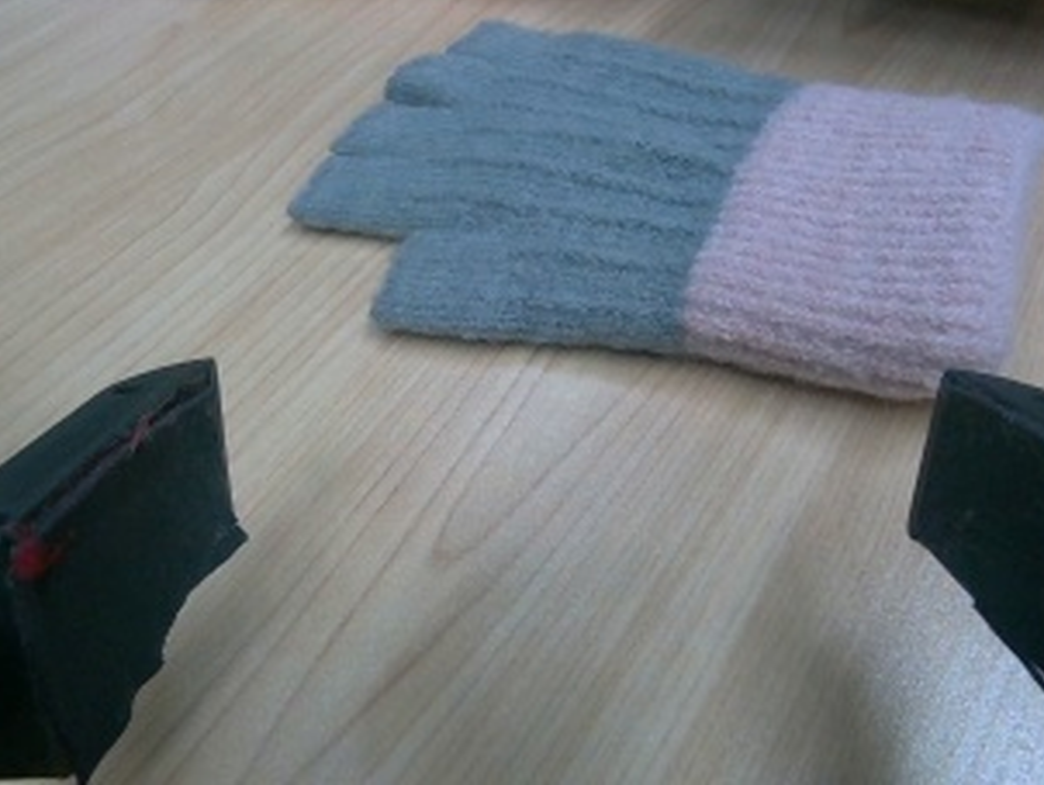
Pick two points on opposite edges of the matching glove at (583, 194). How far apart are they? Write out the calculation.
Physical size ≈ 15.7 cm
Edge pixels: (326, 159), (1018, 253)
Size in pixels = √((1018 - 326)² + (253 - 159)²) = 698 px
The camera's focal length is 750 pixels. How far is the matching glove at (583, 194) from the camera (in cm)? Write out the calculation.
Depth = focal length · physical size / size in pixels = 750 · 15.7 / 698 = 16.9 cm
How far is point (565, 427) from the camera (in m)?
0.14
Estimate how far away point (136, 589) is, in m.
0.07
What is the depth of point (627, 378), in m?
0.15
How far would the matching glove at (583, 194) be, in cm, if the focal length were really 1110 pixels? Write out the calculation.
Depth = focal length · physical size / size in pixels = 1110 · 15.7 / 698 = 25.0 cm
